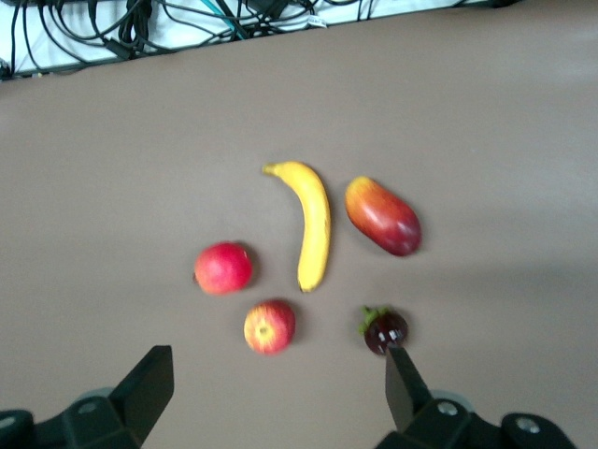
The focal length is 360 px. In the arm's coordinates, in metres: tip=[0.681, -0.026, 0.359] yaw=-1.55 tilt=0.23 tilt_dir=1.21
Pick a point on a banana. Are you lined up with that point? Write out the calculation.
Banana: pixel (295, 173)
Spot straight below the gripper: (350, 270)
Offset right in the image ≈ -0.067 m
Offset up in the image ≈ 0.135 m
Image right, in the arm's axes = (cos(yaw), sin(yaw)) = (cos(-1.55), sin(-1.55)) = (0.021, -1.000)
Image up, in the arm's axes = (-sin(yaw), cos(yaw)) = (1.000, 0.021)
Move = offset right * image right + offset up * image up = -0.067 * (0.021, -1.000) + 0.135 * (1.000, 0.021) = (0.134, 0.070) m
Goal = tip + move = (0.681, -0.026) + (0.134, 0.070) = (0.815, 0.044) m
Length of the move = sqrt(0.134^2 + 0.070^2) = 0.151 m
Lined up (within 0.02 m)? 0.151 >= 0.02, so no
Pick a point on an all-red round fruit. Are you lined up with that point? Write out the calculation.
All-red round fruit: pixel (222, 266)
Spot straight below the gripper: (350, 270)
Offset right in the image ≈ -0.165 m
Offset up in the image ≈ 0.012 m
Image right, in the arm's axes = (cos(yaw), sin(yaw)) = (cos(-1.55), sin(-1.55)) = (0.021, -1.000)
Image up, in the arm's axes = (-sin(yaw), cos(yaw)) = (1.000, 0.021)
Move = offset right * image right + offset up * image up = -0.165 * (0.021, -1.000) + 0.012 * (1.000, 0.021) = (0.009, 0.165) m
Goal = tip + move = (0.681, -0.026) + (0.009, 0.165) = (0.690, 0.139) m
Length of the move = sqrt(0.009^2 + 0.165^2) = 0.165 m
Lined up (within 0.02 m)? 0.165 >= 0.02, so no
